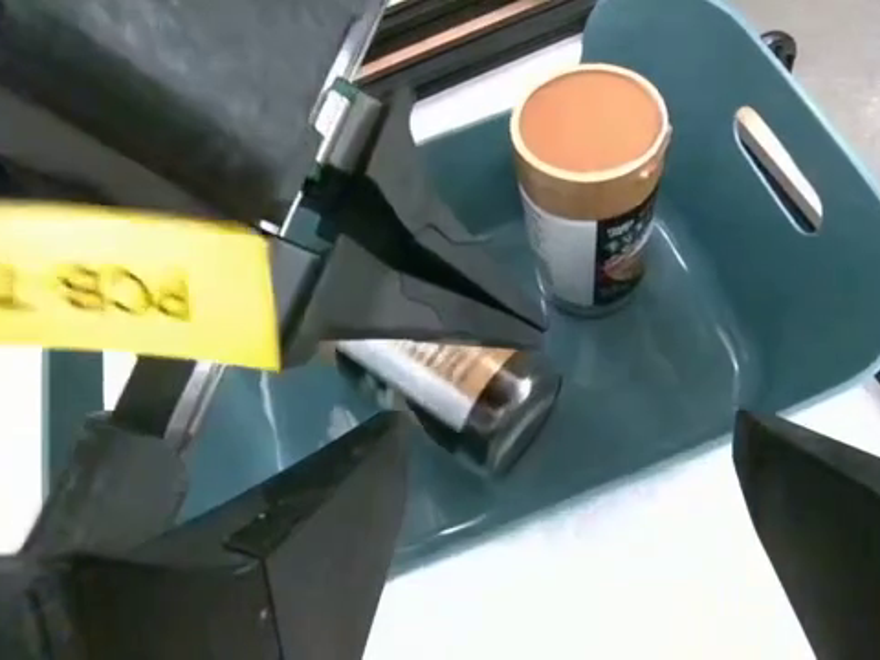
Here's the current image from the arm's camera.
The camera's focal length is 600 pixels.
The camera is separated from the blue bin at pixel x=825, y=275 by 217 mm.
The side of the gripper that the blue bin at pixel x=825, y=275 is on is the right.
